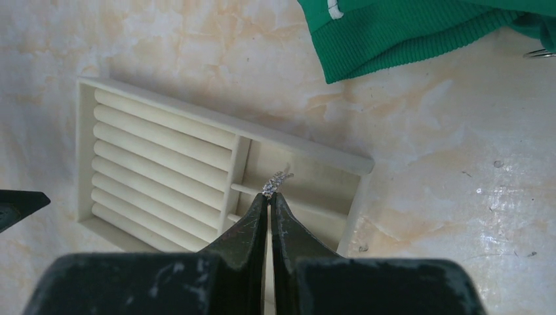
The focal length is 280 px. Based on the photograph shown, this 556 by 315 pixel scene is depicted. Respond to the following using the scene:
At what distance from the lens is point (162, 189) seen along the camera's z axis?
22.2 centimetres

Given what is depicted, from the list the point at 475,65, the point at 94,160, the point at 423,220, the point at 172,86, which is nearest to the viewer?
the point at 475,65

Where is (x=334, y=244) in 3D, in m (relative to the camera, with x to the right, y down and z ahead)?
(0.037, 0.056, 0.185)

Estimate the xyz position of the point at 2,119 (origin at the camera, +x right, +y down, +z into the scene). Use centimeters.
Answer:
(-31.8, -4.6, 32.3)

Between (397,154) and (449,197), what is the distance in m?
0.04

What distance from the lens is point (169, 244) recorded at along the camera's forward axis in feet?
0.75

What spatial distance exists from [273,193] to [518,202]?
0.418 ft

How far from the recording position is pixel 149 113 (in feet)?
0.69

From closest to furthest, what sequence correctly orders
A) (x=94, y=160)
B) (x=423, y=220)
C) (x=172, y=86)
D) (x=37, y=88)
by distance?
(x=423, y=220)
(x=172, y=86)
(x=94, y=160)
(x=37, y=88)

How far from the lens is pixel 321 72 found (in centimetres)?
17.2

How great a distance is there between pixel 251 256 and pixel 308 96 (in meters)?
0.13

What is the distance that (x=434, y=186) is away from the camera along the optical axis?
0.16 metres

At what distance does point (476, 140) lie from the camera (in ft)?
0.48

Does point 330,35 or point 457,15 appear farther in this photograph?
point 330,35

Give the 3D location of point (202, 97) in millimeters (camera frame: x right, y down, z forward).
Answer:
(-56, -46, 209)

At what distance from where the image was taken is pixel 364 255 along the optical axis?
184 millimetres

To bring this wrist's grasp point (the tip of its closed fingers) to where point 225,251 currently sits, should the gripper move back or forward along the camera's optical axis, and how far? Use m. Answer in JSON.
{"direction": "back", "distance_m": 0.074}

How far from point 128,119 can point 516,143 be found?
25.2 cm

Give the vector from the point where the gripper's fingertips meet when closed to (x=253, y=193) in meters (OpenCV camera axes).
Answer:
(-0.012, 0.002, 0.038)

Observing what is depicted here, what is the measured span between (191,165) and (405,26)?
0.517 ft

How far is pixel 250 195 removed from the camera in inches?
7.90

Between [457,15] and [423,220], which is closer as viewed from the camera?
[457,15]

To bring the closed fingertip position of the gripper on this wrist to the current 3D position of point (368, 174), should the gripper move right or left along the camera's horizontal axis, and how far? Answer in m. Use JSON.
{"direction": "right", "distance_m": 0.052}

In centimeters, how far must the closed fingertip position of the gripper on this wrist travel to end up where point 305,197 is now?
4.4

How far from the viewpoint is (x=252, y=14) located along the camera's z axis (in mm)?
182

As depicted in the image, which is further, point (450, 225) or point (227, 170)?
point (227, 170)

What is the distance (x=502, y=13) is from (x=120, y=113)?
0.24 metres
